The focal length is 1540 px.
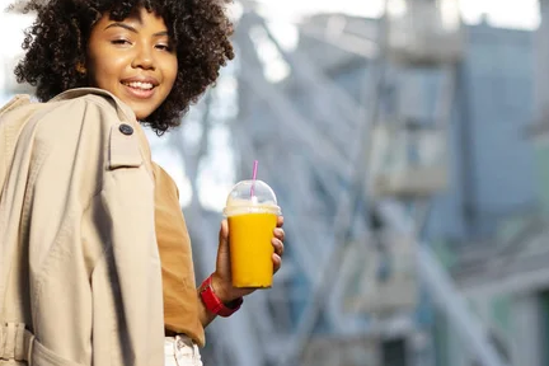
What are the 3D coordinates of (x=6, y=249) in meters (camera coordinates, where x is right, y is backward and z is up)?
(-0.34, -1.98, -0.09)

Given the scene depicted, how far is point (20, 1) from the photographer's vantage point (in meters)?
2.42

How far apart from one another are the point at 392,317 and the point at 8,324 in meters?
14.5

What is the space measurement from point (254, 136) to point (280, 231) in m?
26.8

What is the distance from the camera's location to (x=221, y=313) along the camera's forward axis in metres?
2.26

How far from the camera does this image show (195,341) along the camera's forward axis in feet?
7.04

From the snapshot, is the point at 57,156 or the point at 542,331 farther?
the point at 542,331

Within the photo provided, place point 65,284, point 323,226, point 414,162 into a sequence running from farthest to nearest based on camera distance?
point 323,226 → point 414,162 → point 65,284

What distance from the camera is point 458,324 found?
16.5 m

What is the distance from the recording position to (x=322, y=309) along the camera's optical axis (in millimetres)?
17078

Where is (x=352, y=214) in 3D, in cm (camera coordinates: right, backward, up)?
(84, -1652, -33)

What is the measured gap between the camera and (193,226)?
17.5 m

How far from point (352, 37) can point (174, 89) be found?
14742 mm

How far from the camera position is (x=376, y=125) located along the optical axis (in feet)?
52.3

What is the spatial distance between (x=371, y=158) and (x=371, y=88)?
724mm

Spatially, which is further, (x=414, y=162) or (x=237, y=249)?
(x=414, y=162)

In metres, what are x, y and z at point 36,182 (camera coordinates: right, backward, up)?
(-0.31, -1.99, 0.00)

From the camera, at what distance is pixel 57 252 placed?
6.35 feet

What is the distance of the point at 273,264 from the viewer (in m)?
2.20

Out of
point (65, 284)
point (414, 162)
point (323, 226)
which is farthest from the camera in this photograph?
point (323, 226)

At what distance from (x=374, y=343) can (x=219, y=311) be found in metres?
13.7

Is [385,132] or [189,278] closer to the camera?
[189,278]

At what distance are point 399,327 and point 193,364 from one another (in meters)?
24.1
